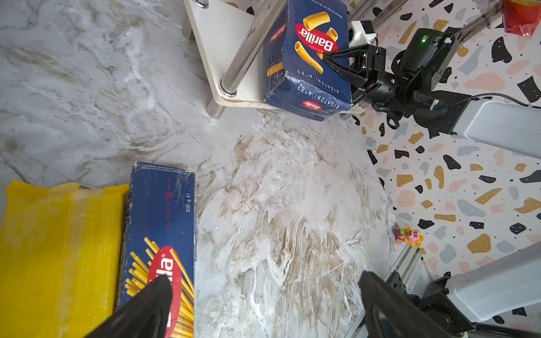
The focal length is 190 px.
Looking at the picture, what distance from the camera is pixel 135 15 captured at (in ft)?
1.03

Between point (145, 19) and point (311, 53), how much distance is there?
0.939 ft

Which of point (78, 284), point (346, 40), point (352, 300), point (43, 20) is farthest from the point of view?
point (352, 300)

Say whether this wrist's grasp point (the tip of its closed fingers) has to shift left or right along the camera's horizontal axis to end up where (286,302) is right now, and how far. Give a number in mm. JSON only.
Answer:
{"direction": "right", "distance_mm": 31}

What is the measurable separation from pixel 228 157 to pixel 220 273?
17.1 cm

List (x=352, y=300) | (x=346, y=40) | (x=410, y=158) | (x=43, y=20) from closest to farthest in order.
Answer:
(x=43, y=20)
(x=346, y=40)
(x=352, y=300)
(x=410, y=158)

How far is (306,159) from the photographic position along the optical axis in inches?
17.77

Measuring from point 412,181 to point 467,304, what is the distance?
0.38 meters

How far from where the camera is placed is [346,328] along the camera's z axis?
36.8 cm

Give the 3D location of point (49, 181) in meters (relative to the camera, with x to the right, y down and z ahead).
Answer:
(-0.230, 0.005, 0.200)

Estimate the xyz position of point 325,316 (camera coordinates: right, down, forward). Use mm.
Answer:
(105, 240, 347)

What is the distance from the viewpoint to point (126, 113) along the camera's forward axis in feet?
0.86

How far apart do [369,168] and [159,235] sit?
24.60 inches

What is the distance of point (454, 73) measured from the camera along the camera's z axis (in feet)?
1.73

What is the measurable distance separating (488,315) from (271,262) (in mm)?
376

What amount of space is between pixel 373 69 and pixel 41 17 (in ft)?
1.53

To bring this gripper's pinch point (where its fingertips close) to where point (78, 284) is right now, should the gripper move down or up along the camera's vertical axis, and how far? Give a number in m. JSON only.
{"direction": "down", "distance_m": 0.042}

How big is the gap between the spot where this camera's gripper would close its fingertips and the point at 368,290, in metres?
0.05

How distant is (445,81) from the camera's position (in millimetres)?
544

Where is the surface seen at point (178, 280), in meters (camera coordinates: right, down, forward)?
(-0.096, 0.106, 0.205)

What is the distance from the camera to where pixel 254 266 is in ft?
0.98

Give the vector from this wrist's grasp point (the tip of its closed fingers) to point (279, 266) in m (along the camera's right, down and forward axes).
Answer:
(0.021, 0.094, 0.229)

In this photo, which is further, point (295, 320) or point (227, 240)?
point (295, 320)

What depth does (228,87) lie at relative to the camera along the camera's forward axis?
27.9 centimetres

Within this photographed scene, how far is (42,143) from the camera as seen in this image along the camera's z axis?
205mm

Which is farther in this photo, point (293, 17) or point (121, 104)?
point (293, 17)
